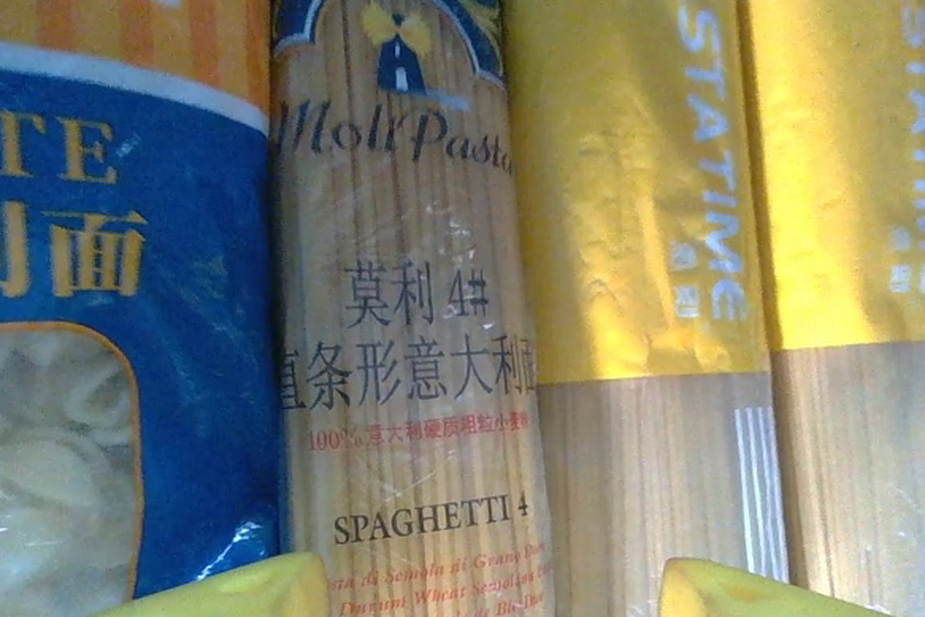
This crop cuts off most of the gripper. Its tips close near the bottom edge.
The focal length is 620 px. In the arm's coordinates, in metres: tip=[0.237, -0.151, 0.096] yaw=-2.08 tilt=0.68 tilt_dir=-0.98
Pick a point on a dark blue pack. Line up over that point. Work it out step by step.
Dark blue pack: pixel (207, 348)
Spot straight below the gripper: (415, 538)
Offset right in the picture ≈ -0.046 m
Offset up in the picture ≈ 0.041 m
Picture right, in the arm's axes = (cos(yaw), sin(yaw)) = (cos(-2.08), sin(-2.08)) = (-0.487, -0.873)
Picture up, in the arm's axes = (-sin(yaw), cos(yaw)) = (0.873, -0.487)
Move = offset right * picture right + offset up * picture up = -0.046 * (-0.487, -0.873) + 0.041 * (0.873, -0.487) = (0.058, 0.020) m
Target = tip + move = (0.237, -0.151) + (0.058, 0.020) = (0.295, -0.131) m
Distance to move = sqrt(0.058^2 + 0.020^2) = 0.061 m
Already lined up (within 0.02 m)? 0.061 >= 0.02, so no
